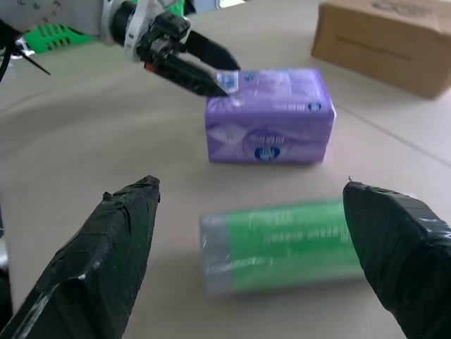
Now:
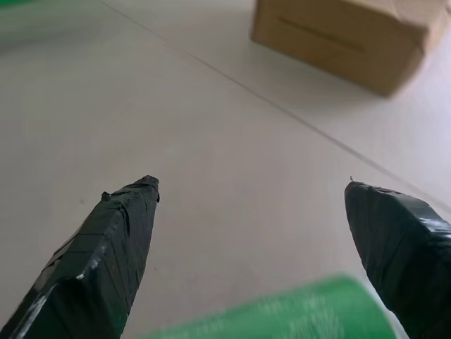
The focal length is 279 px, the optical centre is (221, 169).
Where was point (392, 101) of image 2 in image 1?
[436, 102]
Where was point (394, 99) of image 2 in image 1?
[438, 101]
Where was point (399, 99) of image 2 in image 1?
[444, 101]
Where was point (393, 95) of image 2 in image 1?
[437, 97]
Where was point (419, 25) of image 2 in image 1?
out of view
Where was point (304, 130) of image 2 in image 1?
[353, 122]
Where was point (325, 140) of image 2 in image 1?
[372, 130]
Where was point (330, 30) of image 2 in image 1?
[380, 44]
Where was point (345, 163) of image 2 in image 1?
[388, 147]
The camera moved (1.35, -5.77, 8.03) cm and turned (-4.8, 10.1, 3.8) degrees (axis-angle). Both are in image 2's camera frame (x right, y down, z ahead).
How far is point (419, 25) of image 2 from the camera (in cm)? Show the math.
Same point in image 1: out of view, so can't triangulate
Depth ~ 27.4 cm
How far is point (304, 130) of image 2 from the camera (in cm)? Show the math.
Same point in image 1: (353, 122)
Lens distortion: small
Corrected for the turn = (353, 122) rotated by (4.8, -10.1, -3.8) degrees = (295, 95)
Parallax in y = 95 - 130 = -35 px
Pixels from centre = 95 - 169 = -74 px
Depth = (focal length * move down - pixels from centre * move ahead) / parallax = (279 * (-5.77) - (-74) * 8.03) / (-35) = (-1609.83 - (-594.22)) / (-35) = -1015.61 / (-35) = 29.0 cm
